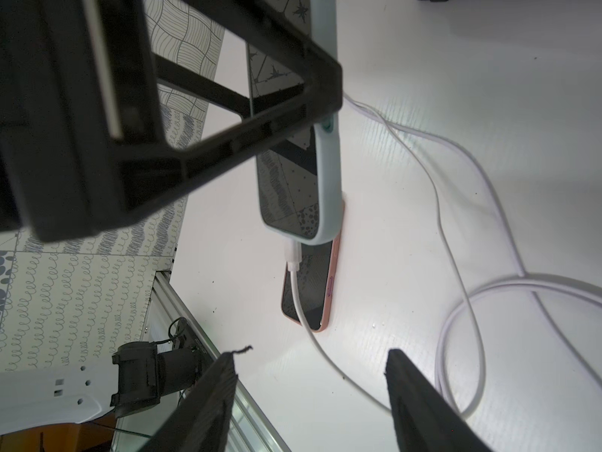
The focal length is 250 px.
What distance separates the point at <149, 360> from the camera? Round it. 0.43 metres
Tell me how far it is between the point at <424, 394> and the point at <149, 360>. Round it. 0.48 metres
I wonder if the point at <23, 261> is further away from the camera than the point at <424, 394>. yes
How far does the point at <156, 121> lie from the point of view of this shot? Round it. 0.06 metres
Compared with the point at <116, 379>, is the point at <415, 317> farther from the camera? no
